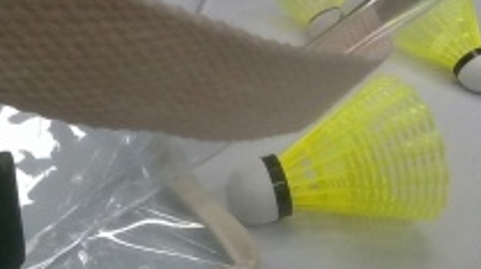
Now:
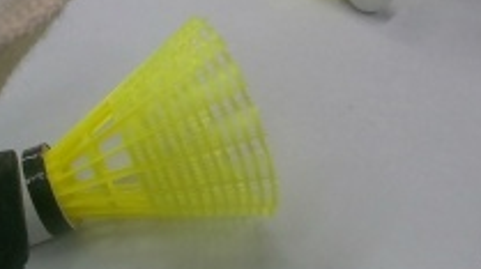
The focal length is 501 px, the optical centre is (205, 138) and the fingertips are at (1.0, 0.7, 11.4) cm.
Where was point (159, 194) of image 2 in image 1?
[361, 189]
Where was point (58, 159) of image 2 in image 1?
[290, 162]
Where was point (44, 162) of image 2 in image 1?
[281, 163]
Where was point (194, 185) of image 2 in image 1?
[388, 184]
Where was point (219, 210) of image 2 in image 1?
[400, 206]
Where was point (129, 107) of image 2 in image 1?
[342, 129]
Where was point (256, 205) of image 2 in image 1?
[429, 204]
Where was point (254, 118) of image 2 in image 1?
[437, 138]
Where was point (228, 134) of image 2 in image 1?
[418, 148]
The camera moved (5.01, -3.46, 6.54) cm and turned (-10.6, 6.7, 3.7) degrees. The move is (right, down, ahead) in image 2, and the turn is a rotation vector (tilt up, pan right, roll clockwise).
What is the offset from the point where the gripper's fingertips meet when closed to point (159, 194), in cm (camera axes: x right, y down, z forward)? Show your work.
In image 1: (361, 189)
Lens distortion: small
Without the rotation = (361, 189) rotated by (10.6, -6.7, -3.7) degrees = (299, 88)
Shift in x = 299 − 159 = 140 px
Pixels from centre = 299 − 205 = 94 px
Depth = (focal length × move right − pixels from centre × move ahead) / shift = (501 × 5.01 − 94 × 6.54) / 140 = (2510.01 − 614.76) / 140 = 1895.25 / 140 = 13.5 cm
Right of the camera = (x − centre x) × depth / focal length = (159 − 205) × 13.5 / 501 = -1.2 cm
Down from the camera = (y − centre y) × depth / focal length = (194 − 138) × 13.5 / 501 = 1.5 cm
From the fingertips = (right, down, depth) − fingertips = (-1.2, 1.5, 13.5) − (1.0, 0.7, 11.4) = (-2.2, 0.8, 2.1) cm
Between the fingers? no
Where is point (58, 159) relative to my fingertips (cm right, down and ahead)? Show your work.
In image 1: (290, 162)
Lens distortion: small
Without the rotation = (290, 162) rotated by (10.6, -6.7, -3.7) degrees = (229, 65)
Shift in x = 229 − 58 = 171 px
Pixels from centre = 229 − 205 = 24 px
Depth = (focal length × move right − pixels from centre × move ahead) / shift = (501 × 5.01 − 24 × 6.54) / 171 = (2510.01 − 156.96) / 171 = 2353.05 / 171 = 13.8 cm
Right of the camera = (x − centre x) × depth / focal length = (58 − 205) × 13.8 / 501 = -4.0 cm
Down from the camera = (y − centre y) × depth / focal length = (159 − 138) × 13.8 / 501 = 0.6 cm
From the fingertips = (right, down, depth) − fingertips = (-4.0, 0.6, 13.8) − (1.0, 0.7, 11.4) = (-5.0, -0.1, 2.4) cm
Between the fingers? no
